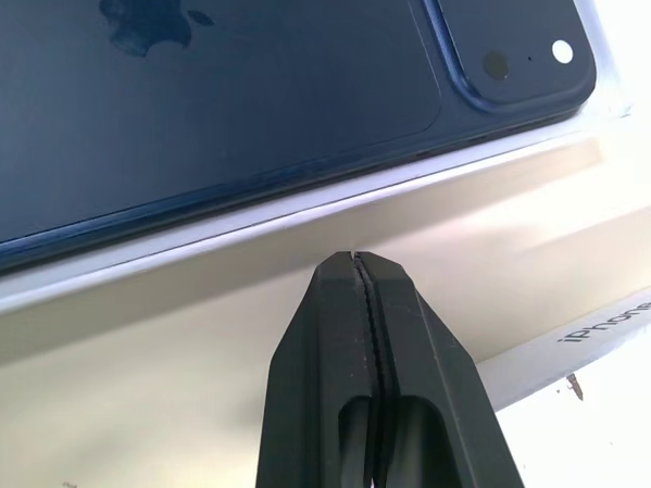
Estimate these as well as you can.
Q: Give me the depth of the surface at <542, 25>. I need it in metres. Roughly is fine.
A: Somewhere near 0.10 metres.
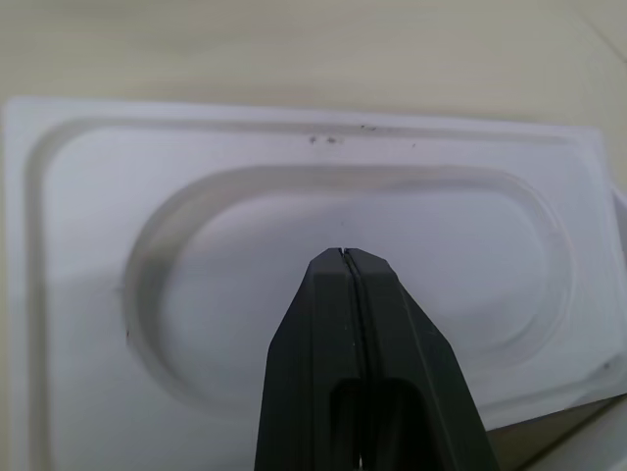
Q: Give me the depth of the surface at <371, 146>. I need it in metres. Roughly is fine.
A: Somewhere near 0.11 metres.
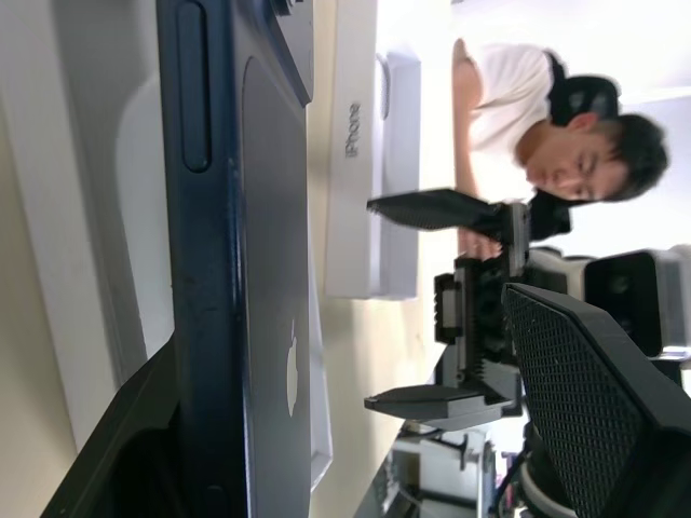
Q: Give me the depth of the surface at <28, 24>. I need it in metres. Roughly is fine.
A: Somewhere near 0.08 metres.
